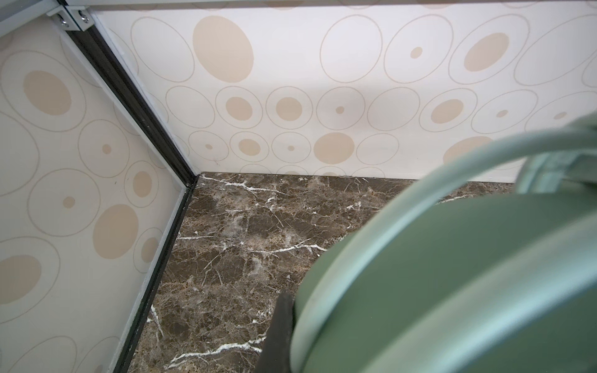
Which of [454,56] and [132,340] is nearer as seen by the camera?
[454,56]

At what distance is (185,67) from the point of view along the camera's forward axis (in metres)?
0.40

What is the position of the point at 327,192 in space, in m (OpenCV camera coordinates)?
(0.088, 0.015, 0.587)

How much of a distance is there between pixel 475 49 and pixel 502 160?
41.7 centimetres

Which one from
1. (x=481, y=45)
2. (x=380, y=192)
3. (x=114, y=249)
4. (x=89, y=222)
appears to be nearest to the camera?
(x=481, y=45)

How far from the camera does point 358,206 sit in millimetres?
562

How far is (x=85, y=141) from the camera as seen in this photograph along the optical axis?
369 mm

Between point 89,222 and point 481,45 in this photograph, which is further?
point 89,222

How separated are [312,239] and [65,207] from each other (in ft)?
1.52

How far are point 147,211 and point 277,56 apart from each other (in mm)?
457

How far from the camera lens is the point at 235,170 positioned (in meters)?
0.63

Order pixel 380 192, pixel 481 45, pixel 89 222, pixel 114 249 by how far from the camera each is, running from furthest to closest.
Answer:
pixel 380 192
pixel 114 249
pixel 89 222
pixel 481 45

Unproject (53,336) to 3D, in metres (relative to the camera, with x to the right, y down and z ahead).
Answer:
(-0.385, 0.223, 0.330)

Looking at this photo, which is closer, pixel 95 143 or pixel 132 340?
pixel 95 143

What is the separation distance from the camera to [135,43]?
1.212 ft

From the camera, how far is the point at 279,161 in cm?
59.2

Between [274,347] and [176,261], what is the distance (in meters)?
0.53

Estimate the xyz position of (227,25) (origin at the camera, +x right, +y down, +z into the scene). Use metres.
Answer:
(-0.110, -0.244, 0.339)

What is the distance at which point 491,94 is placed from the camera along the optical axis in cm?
40.3

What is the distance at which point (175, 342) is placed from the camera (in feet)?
1.35

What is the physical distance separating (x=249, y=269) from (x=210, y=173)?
0.996ft

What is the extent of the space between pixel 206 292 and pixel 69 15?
1.648ft

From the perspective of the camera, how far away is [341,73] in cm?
39.0
